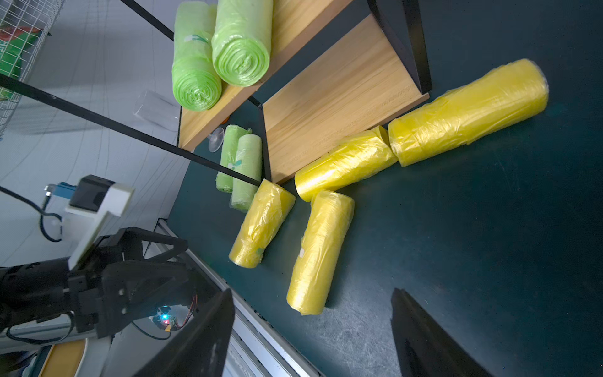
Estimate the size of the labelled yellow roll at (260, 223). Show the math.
Actual span: about 13.9 cm
Edges: (237, 264), (281, 187)
Span in the image = sqrt((281 - 237)^2 + (264 - 187)^2) = 89 px
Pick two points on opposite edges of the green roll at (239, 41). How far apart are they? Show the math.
Actual span: about 5.4 cm
Edges: (211, 41), (270, 43)
Span in the image = sqrt((270 - 211)^2 + (43 - 41)^2) = 59 px
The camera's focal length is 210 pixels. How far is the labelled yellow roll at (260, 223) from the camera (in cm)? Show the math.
Distance = focal length * actual span / span in the image = 210 * 13.9 / 89 = 32.8 cm
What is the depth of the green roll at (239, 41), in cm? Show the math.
Distance = focal length * actual span / span in the image = 210 * 5.4 / 59 = 19.2 cm
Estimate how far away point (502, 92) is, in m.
0.200
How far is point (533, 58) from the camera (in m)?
0.228
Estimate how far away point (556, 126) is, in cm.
20.3
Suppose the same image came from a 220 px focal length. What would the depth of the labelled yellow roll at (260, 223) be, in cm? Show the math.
Distance = focal length * actual span / span in the image = 220 * 13.9 / 89 = 34.4 cm
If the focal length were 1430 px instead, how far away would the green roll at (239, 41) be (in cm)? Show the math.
Distance = focal length * actual span / span in the image = 1430 * 5.4 / 59 = 130.9 cm
